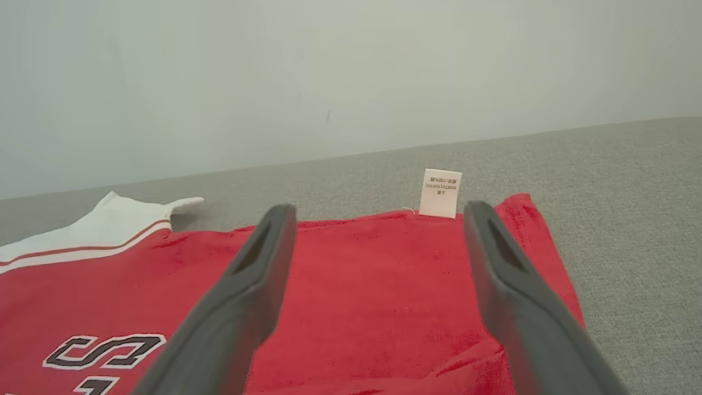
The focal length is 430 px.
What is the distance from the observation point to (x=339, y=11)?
1.782 feet

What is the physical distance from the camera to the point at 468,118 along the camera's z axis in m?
0.58

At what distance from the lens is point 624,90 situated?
53.3 centimetres

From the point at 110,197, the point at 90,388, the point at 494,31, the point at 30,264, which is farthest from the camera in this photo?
the point at 494,31

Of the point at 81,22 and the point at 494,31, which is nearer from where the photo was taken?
the point at 494,31

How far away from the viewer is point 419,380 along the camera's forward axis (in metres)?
0.18

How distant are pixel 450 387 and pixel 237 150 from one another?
0.54m

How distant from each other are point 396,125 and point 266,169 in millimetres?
221

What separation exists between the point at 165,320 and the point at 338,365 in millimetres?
117

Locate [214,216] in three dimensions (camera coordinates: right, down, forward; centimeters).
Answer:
(-11.5, 1.6, 37.4)

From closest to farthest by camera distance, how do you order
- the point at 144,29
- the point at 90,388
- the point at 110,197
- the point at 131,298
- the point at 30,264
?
the point at 90,388
the point at 131,298
the point at 30,264
the point at 110,197
the point at 144,29

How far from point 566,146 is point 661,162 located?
0.08 meters

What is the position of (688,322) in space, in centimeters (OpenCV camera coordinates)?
(16.8, 6.2, 18.9)

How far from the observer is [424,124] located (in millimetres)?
595

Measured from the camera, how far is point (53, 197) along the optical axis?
0.49 metres

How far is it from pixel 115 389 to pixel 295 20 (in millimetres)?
466

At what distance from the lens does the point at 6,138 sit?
69.1cm

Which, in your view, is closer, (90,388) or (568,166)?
(90,388)

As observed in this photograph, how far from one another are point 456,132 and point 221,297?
55.3 cm

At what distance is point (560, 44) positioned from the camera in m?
0.52

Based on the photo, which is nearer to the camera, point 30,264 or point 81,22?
point 30,264

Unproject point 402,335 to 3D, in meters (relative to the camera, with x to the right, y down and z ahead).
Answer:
(0.027, 0.071, 0.216)

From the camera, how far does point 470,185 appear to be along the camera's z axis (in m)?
0.34
